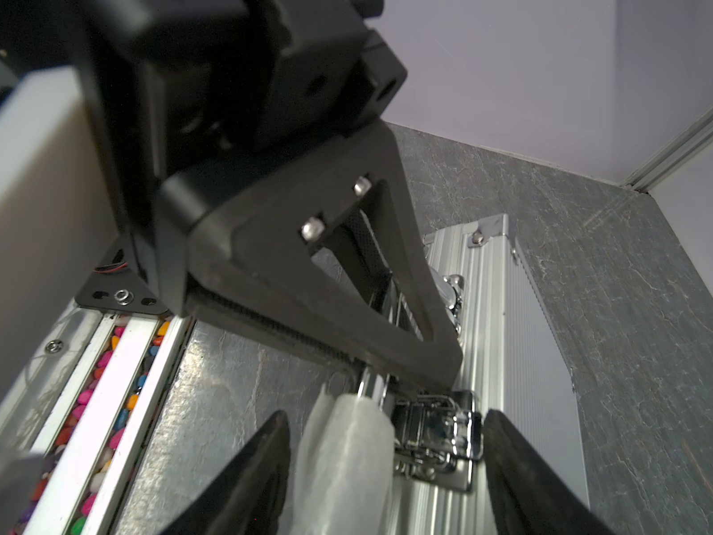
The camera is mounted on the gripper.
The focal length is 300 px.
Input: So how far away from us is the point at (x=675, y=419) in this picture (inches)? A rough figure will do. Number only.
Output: 12
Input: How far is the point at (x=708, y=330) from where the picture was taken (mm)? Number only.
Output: 389
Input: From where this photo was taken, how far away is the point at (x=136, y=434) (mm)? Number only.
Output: 235
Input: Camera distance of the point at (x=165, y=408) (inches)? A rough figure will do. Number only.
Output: 10
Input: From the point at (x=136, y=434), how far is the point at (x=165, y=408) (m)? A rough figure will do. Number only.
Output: 0.02
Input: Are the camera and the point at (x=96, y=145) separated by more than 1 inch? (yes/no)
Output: yes
